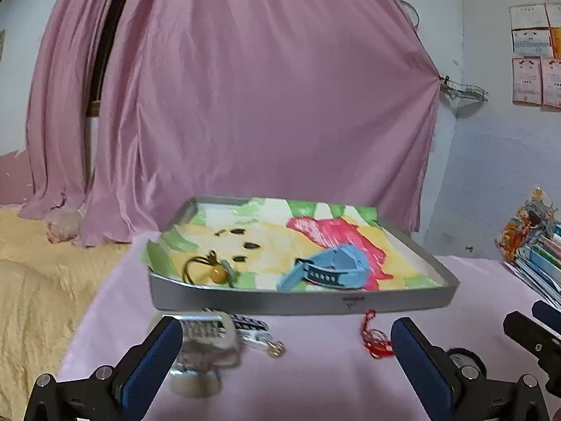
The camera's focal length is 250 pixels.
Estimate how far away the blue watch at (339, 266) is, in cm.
26.9
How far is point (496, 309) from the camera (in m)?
0.282
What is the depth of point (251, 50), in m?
0.793
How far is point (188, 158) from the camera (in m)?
0.876
